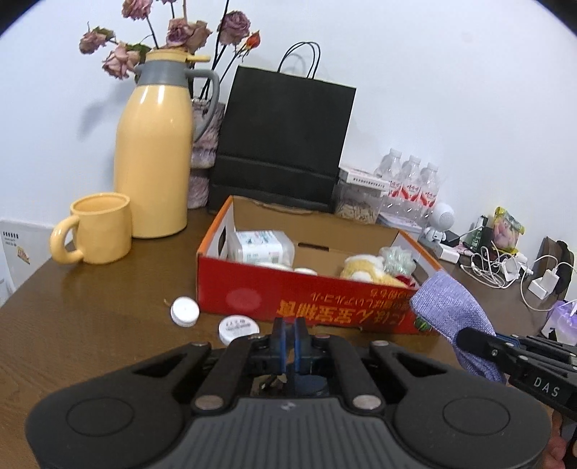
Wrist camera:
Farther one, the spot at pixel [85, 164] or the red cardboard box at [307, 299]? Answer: The spot at pixel [85, 164]
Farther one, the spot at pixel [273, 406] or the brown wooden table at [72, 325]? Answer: The brown wooden table at [72, 325]
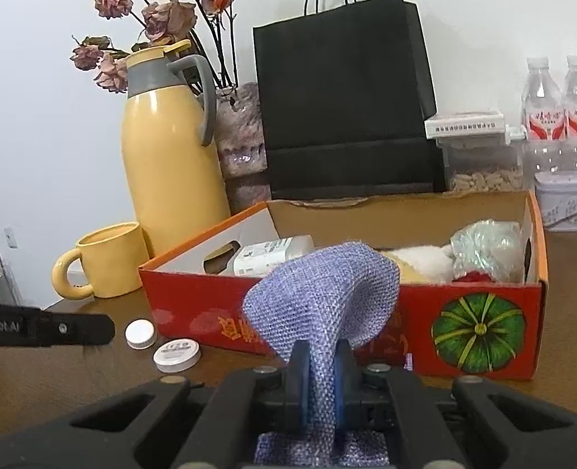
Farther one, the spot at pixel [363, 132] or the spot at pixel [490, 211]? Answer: The spot at pixel [363, 132]
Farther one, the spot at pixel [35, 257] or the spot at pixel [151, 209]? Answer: The spot at pixel [35, 257]
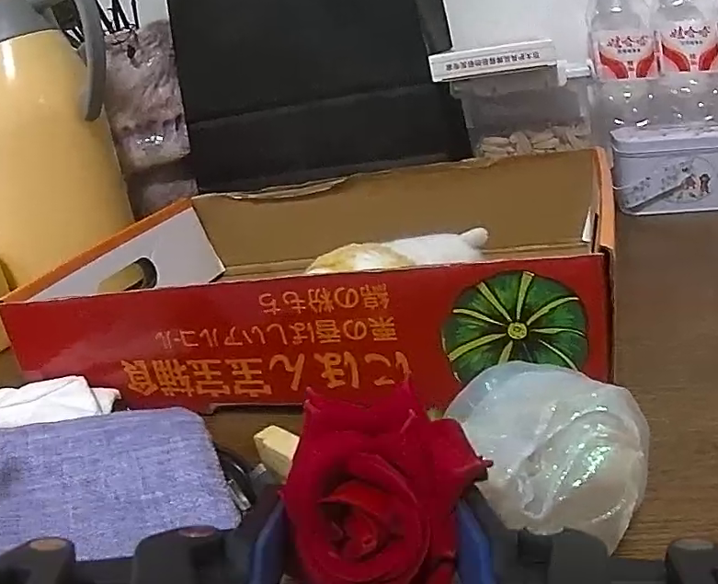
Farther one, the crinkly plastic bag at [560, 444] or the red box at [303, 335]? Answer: The red box
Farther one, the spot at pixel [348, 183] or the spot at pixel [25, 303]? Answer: The spot at pixel [348, 183]
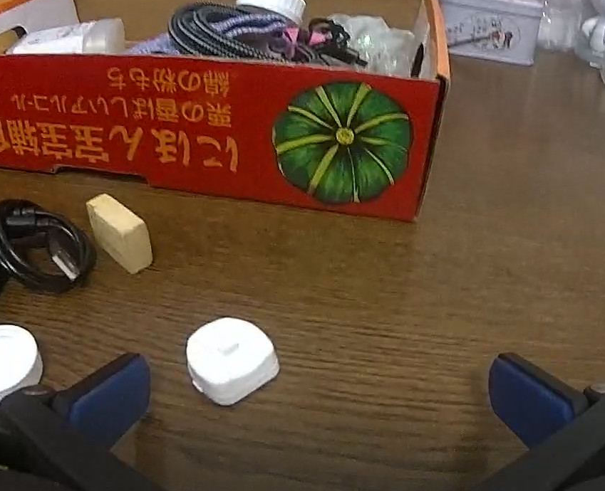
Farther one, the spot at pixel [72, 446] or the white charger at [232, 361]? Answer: The white charger at [232, 361]
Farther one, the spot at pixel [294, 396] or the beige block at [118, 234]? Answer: The beige block at [118, 234]
